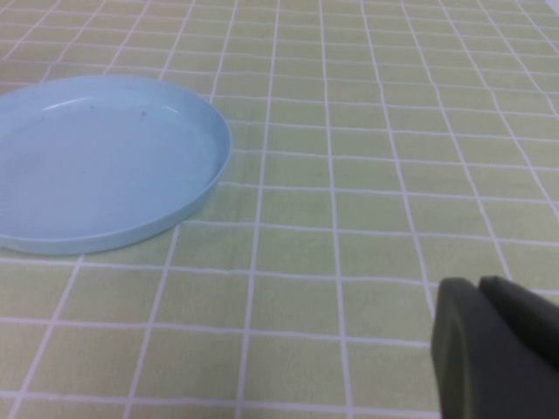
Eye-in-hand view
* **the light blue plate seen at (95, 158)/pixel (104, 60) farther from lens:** pixel (104, 60)
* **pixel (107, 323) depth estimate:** 279 mm
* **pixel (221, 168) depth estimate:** 353 mm
